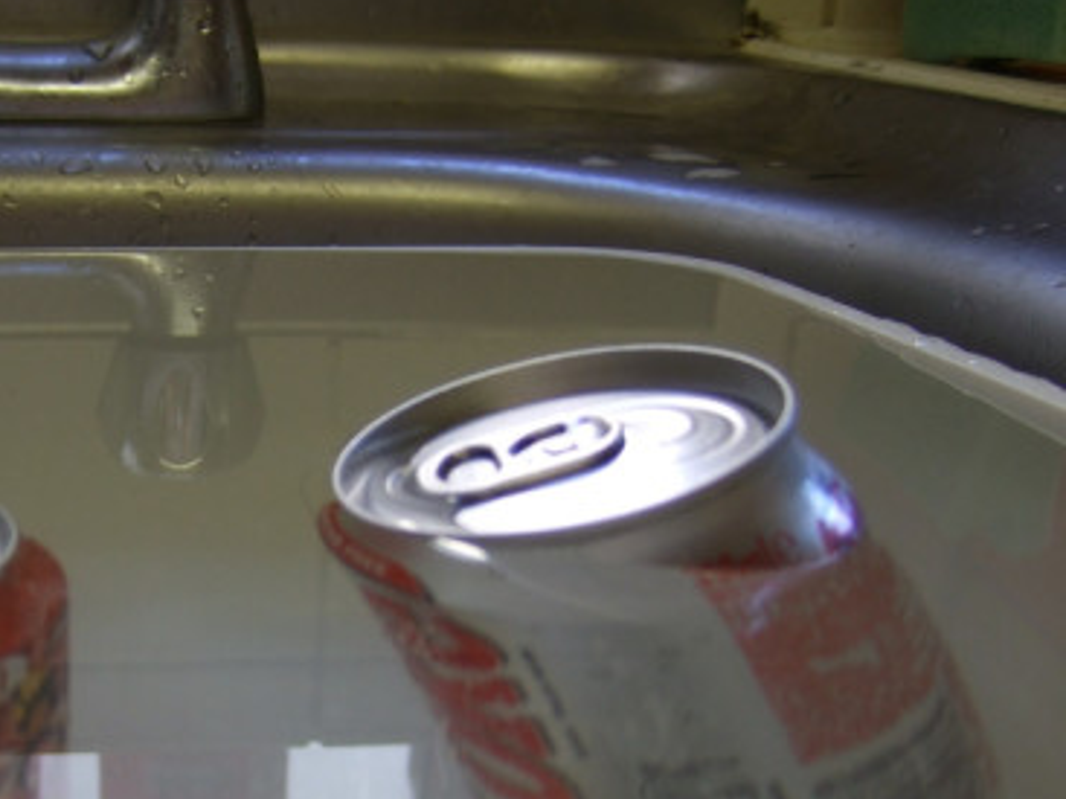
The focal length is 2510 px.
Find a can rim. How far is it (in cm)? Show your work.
Position in the image: (553, 384)
Opposite edges: (338, 460), (791, 384)
Apparent size = √((791 - 338)² + (460 - 384)²) = 459 px
Actual size ≈ 5.6 cm
Distance = focal length · actual size / apparent size = 2510 · 5.6 / 459 = 30.6 cm
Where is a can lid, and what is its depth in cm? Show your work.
Position in the image: (562, 445)
Opposite edges: (335, 486), (788, 399)
Apparent size = √((788 - 335)² + (486 - 399)²) = 461 px
Actual size ≈ 5.4 cm
Distance = focal length · actual size / apparent size = 2510 · 5.4 / 461 = 29.4 cm
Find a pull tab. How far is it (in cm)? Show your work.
Position in the image: (512, 457)
Opposite edges: (413, 477), (623, 437)
Apparent size = √((623 - 413)² + (477 - 437)²) = 214 px
Actual size ≈ 2.5 cm
Distance = focal length · actual size / apparent size = 2510 · 2.5 / 214 = 29.3 cm
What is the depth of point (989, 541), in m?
0.320
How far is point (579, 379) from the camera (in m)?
0.315
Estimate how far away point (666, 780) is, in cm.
24.3
